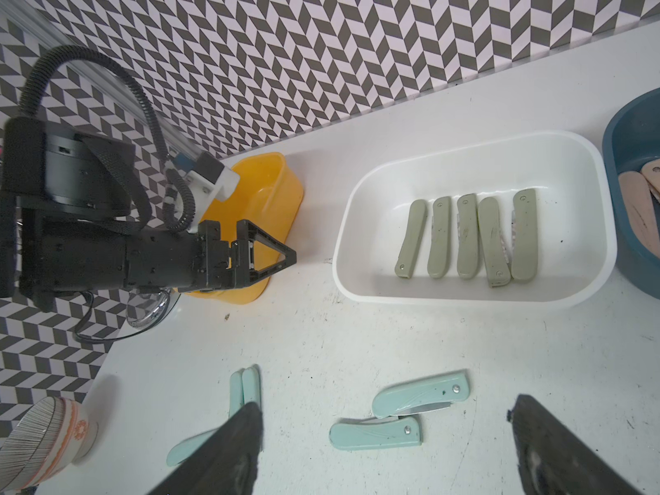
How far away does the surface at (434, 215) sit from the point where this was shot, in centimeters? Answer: 32.6 centimeters.
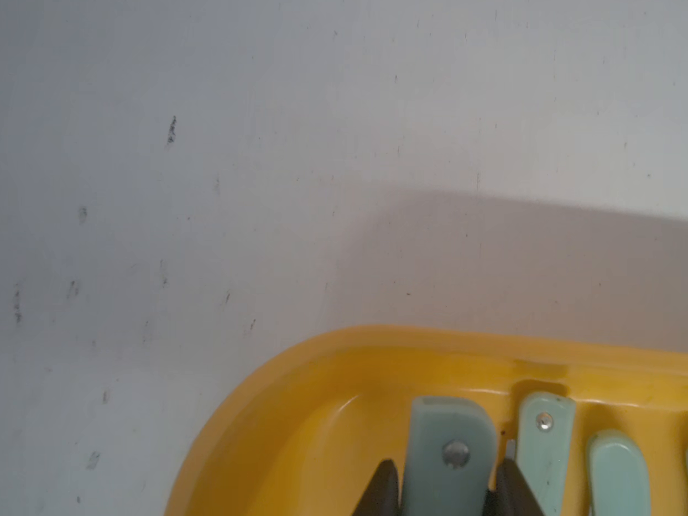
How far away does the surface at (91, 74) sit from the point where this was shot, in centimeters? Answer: 22.4 centimeters.
